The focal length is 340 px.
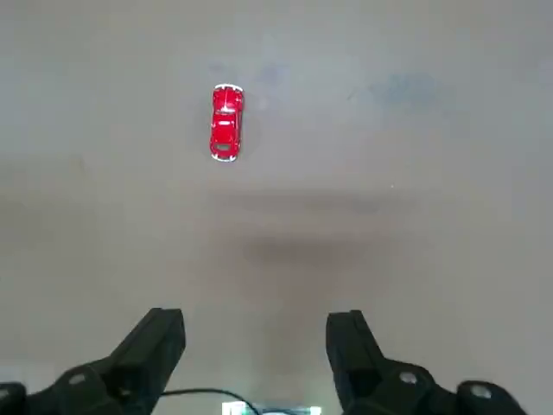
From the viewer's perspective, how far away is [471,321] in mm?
591

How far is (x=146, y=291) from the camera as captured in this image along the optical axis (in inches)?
23.85

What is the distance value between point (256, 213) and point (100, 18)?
1.241 ft

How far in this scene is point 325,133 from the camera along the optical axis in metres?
0.53

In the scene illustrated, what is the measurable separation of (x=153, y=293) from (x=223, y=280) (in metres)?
0.13

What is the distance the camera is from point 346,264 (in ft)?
1.89

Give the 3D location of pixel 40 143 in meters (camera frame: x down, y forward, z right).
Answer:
(-0.112, 0.550, -0.397)

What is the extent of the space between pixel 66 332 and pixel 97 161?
34.2cm

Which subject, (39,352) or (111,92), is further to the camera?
(39,352)

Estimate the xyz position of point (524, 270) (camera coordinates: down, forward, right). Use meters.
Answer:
(0.101, 0.563, 0.417)

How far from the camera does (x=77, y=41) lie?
508 millimetres

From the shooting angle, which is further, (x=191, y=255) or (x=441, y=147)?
(x=191, y=255)

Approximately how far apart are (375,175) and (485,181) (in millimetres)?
175

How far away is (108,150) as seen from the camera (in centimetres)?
54.7

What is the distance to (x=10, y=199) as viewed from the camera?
57.6 centimetres

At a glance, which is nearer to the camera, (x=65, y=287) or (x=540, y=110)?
(x=540, y=110)

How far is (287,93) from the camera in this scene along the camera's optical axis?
513 mm

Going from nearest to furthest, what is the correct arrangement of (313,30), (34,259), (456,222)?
(313,30)
(456,222)
(34,259)

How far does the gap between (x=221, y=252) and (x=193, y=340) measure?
18.6 centimetres

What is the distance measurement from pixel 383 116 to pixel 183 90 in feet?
1.02

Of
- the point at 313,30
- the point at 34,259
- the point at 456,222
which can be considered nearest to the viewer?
the point at 313,30

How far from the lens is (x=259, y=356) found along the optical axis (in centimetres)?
62.6

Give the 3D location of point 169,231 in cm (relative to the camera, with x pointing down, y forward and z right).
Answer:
(3.5, 57.6, -18.9)
